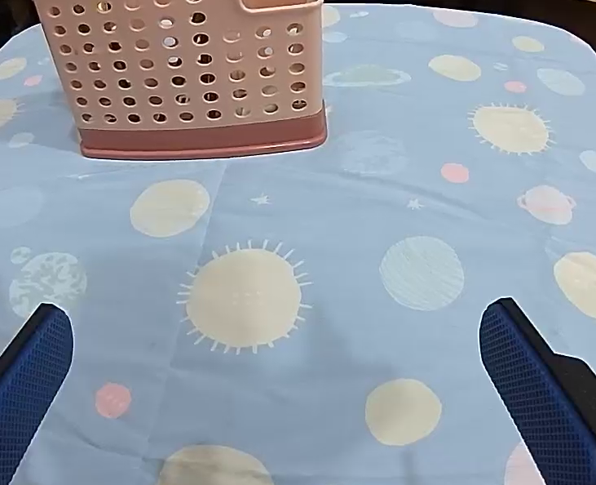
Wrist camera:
How far into the scene is the spot at (193, 227), counting from the camera? (in centimetres) Reply in plain English. Roughly 30.5 cm from the viewpoint.
Length of the straight line joining the spot at (97, 269) and the spot at (553, 434)? (in centimetres) Reply in plain English. roughly 26.9 cm
Would you say the spot at (226, 289) lies more than 20 cm from where the camera is? yes
